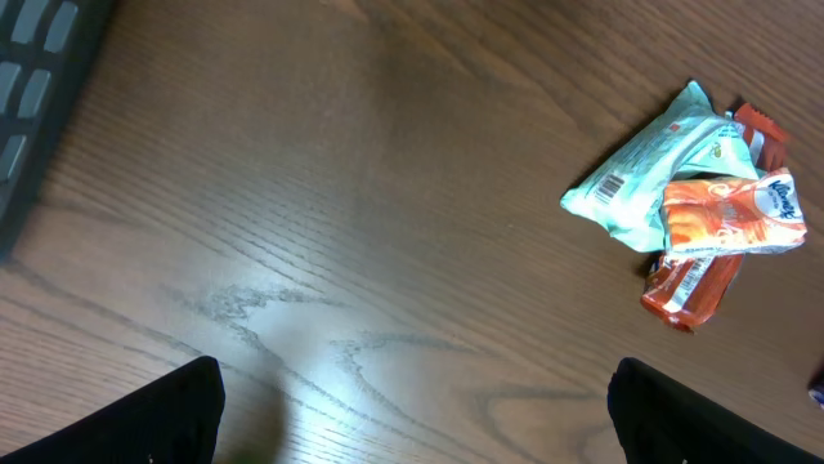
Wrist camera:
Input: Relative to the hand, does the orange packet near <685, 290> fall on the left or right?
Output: right
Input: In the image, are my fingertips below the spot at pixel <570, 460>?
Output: no
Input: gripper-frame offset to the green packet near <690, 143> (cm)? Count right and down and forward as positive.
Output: [17.5, -0.7, 19.1]
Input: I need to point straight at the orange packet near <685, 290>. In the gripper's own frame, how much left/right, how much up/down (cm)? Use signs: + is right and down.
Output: [19.4, 9.6]
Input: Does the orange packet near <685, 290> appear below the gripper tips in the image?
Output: no
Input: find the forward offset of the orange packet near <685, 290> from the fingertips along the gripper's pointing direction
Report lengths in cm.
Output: 17.9
